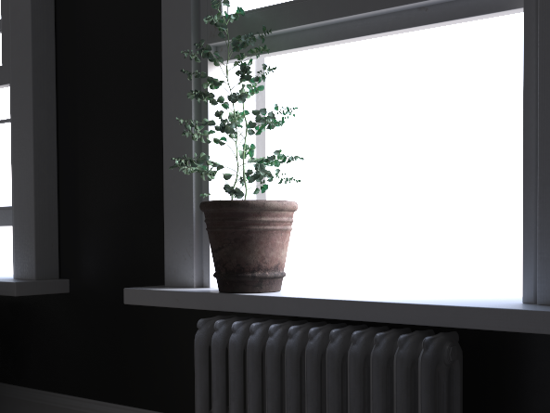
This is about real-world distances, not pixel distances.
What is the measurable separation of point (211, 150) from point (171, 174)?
0.22m

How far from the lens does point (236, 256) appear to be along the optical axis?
9.95 ft

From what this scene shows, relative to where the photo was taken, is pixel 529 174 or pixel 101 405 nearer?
pixel 529 174

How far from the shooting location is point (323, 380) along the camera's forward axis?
2747mm

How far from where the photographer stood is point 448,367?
2.48 metres

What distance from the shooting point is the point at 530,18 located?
2.50m

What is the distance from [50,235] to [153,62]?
3.46 ft

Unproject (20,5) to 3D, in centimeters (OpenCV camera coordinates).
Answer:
(-124, -98, 422)

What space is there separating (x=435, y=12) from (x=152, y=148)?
60.2 inches

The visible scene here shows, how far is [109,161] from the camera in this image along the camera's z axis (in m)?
3.98

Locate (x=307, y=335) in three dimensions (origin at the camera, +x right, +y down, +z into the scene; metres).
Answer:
(0.11, 0.44, 2.79)

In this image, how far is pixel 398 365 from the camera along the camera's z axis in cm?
245

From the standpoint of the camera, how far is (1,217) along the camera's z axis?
14.7 ft

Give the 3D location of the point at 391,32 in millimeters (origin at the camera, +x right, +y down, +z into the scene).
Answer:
(410, -609, 2905)

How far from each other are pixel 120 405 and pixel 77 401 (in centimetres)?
32

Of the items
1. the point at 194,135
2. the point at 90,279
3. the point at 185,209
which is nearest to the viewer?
the point at 194,135

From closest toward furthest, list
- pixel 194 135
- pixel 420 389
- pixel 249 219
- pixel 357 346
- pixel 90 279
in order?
1. pixel 420 389
2. pixel 357 346
3. pixel 249 219
4. pixel 194 135
5. pixel 90 279

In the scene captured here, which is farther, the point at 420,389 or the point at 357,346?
the point at 357,346

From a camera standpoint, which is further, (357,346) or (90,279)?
(90,279)

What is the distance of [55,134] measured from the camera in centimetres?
424

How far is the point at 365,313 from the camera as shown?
2.65 meters

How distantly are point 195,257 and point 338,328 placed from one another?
848 millimetres

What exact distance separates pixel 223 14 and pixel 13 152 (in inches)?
58.8
